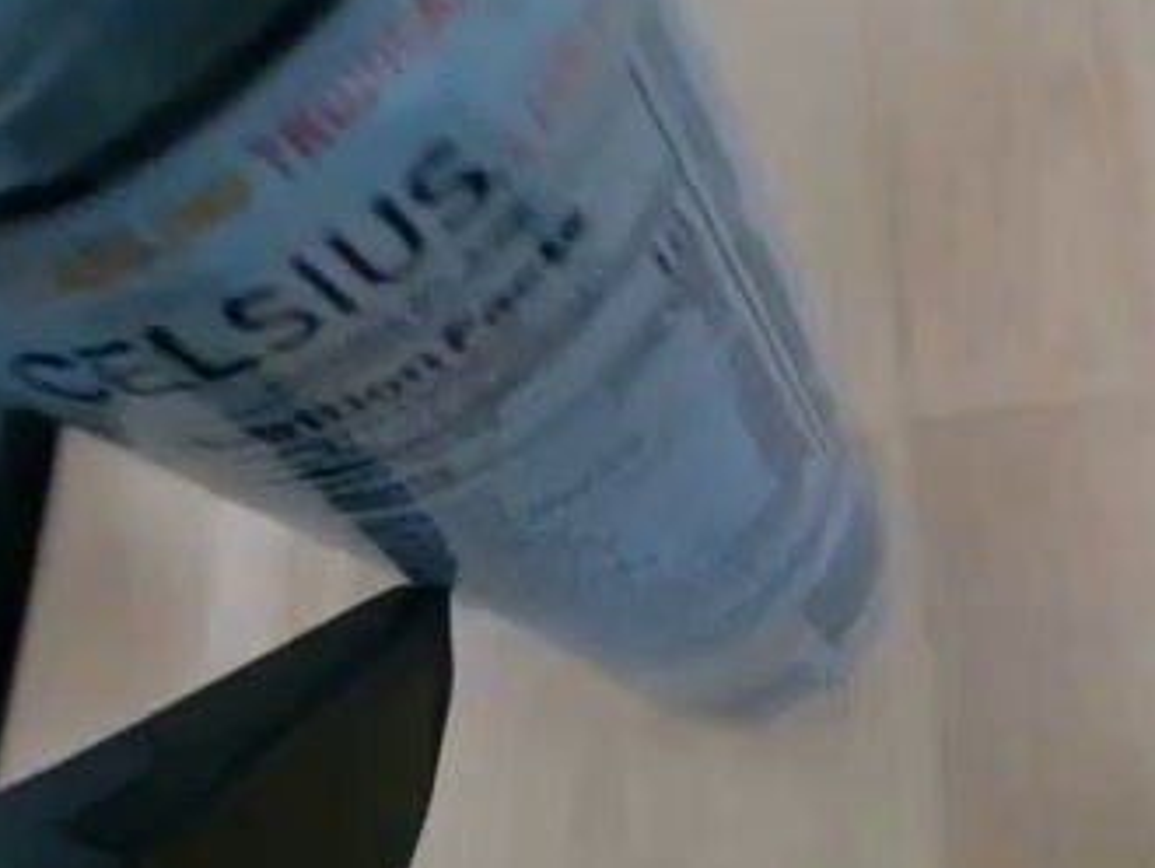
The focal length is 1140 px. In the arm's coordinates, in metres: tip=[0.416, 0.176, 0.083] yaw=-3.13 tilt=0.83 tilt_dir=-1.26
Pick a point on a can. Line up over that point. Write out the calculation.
Can: pixel (295, 239)
Spot straight below the gripper: (935, 771)
Gap right in the picture ≈ -0.015 m
Gap up in the picture ≈ 0.009 m
Picture right, in the arm's axes = (cos(yaw), sin(yaw)) = (cos(-3.13), sin(-3.13)) = (-1.000, -0.012)
Picture up, in the arm's axes = (-sin(yaw), cos(yaw)) = (0.012, -1.000)
Move = gap right × picture right + gap up × picture up = -0.015 × (-1.000, -0.012) + 0.009 × (0.012, -1.000) = (0.015, -0.009) m
Goal = tip + move = (0.416, 0.176) + (0.015, -0.009) = (0.431, 0.167) m
Distance to move = √(0.015² + (-0.009)²) = 0.017 m
Already lined up (within 0.02 m)? 0.017 < 0.02, so yes
